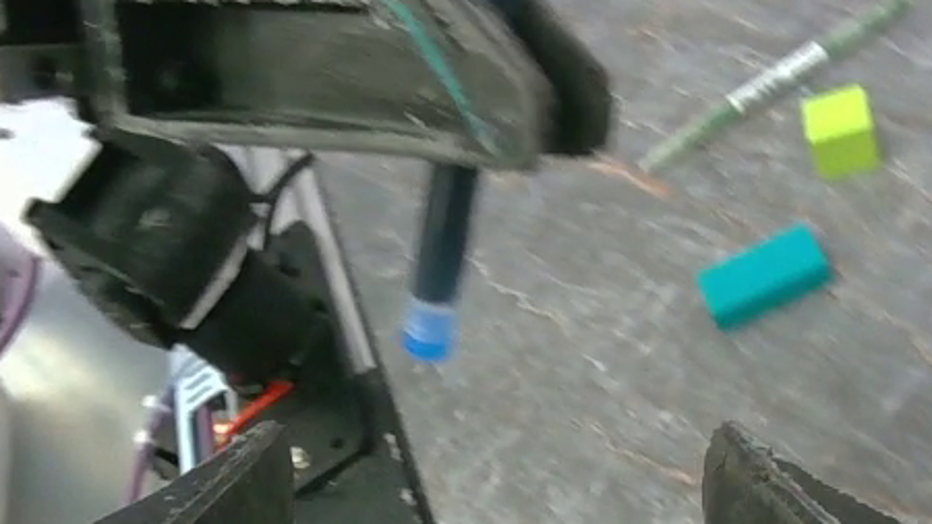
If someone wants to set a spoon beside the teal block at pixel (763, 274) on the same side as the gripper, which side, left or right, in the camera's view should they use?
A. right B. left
B. left
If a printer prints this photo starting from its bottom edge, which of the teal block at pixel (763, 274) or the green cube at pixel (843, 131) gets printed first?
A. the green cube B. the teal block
B. the teal block
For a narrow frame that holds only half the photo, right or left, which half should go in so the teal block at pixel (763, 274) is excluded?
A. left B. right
A. left
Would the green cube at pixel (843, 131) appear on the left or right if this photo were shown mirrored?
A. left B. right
A. left
